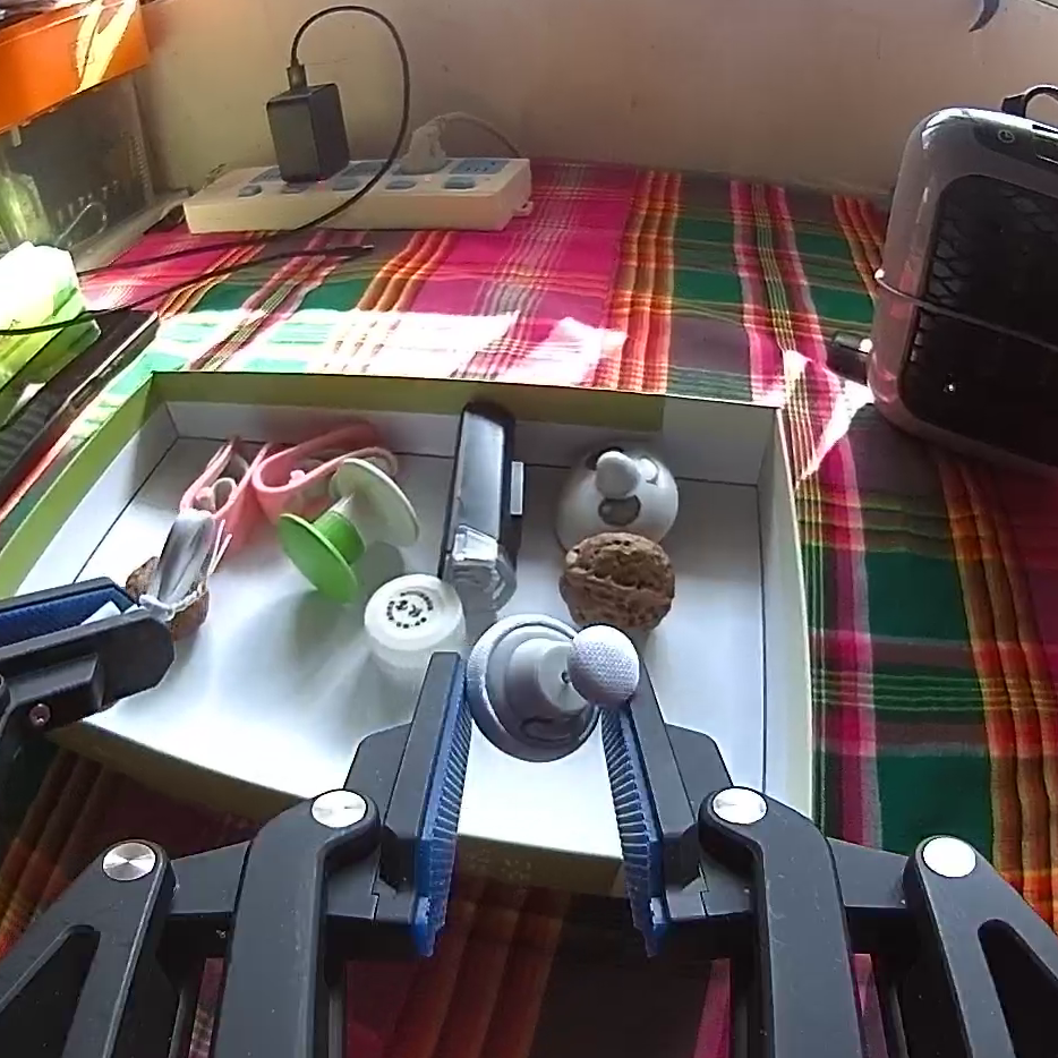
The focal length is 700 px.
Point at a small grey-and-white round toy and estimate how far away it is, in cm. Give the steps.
Pixel: (619, 488)
Opposite edges: (559, 500), (676, 491)
Size in pixels = sqrt((676 - 559)^2 + (500 - 491)^2) = 117 px
True size: about 3.6 cm
Depth = focal length * true size / size in pixels = 700 * 3.6 / 117 = 21.5 cm
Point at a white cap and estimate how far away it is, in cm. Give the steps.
Pixel: (417, 611)
Opposite edges: (369, 644), (460, 600)
Size in pixels = sqrt((460 - 369)^2 + (644 - 600)^2) = 101 px
True size: about 2.7 cm
Depth = focal length * true size / size in pixels = 700 * 2.7 / 101 = 18.7 cm
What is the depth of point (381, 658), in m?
0.19
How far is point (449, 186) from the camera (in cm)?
39.9
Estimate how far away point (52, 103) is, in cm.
36.7
